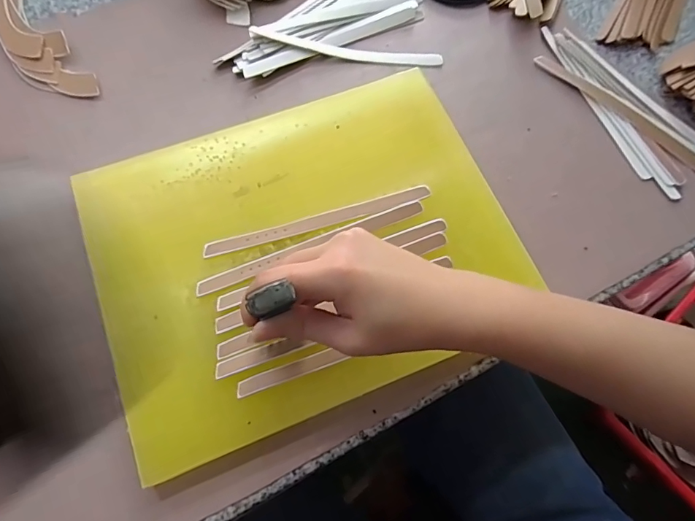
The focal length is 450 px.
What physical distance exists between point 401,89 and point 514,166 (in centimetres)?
13.3

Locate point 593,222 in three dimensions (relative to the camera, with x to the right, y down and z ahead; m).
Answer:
(0.227, -0.035, 0.421)

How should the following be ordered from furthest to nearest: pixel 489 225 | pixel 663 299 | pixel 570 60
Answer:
pixel 663 299 → pixel 570 60 → pixel 489 225

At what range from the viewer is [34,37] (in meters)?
0.46

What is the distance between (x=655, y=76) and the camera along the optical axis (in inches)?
19.02

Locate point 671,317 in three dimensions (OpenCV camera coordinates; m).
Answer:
(0.745, 0.132, 1.046)

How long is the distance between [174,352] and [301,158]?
20.0cm

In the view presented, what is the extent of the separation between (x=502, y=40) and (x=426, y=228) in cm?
24.9

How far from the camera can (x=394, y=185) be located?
0.41 metres

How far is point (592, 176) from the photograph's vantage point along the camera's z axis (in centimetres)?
44.5

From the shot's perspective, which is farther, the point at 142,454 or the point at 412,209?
the point at 412,209

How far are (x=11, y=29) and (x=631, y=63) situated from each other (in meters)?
0.65

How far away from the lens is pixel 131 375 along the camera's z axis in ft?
1.13

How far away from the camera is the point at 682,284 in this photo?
3.499 feet

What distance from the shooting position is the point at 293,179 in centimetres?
41.1

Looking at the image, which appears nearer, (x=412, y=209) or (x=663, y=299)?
(x=412, y=209)

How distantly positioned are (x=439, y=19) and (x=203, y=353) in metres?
0.43

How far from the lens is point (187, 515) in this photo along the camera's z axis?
0.33 m

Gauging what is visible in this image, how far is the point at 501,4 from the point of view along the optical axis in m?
0.51

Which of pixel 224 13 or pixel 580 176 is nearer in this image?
pixel 580 176

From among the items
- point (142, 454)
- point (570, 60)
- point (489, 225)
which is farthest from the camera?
point (570, 60)

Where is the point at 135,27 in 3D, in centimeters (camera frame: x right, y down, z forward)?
(-22.1, -24.3, 47.3)

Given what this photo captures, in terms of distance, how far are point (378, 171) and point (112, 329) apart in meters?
0.26
